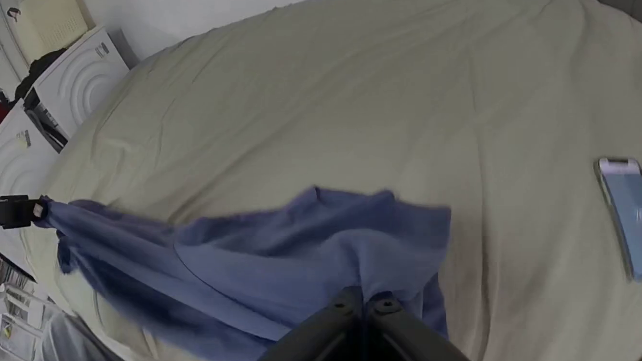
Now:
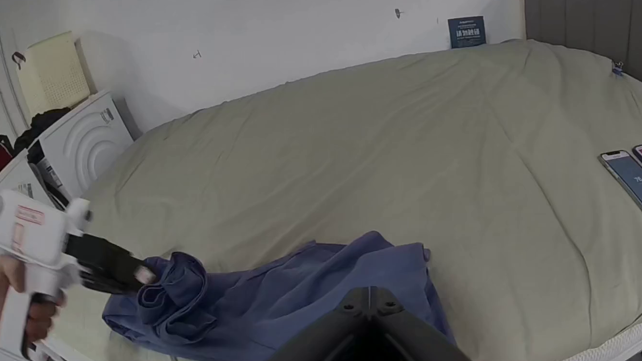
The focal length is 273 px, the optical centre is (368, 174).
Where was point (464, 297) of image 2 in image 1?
hidden
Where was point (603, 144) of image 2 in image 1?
[608, 143]
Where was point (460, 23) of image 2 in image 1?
out of view
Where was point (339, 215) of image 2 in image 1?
[237, 184]
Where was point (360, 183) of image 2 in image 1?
[271, 146]
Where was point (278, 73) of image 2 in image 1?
out of view
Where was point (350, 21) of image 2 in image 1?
out of view
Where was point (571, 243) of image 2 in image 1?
[487, 298]
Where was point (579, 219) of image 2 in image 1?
[519, 260]
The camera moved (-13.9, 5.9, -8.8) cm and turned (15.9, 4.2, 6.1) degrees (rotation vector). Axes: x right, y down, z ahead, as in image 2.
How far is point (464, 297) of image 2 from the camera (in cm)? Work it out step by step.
In image 1: hidden, so can't triangulate
Estimated depth ≈ 24.4 cm
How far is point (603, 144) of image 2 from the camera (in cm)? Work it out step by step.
In image 1: (608, 143)
Lens distortion: too large to triangulate
Estimated depth ≈ 36.4 cm
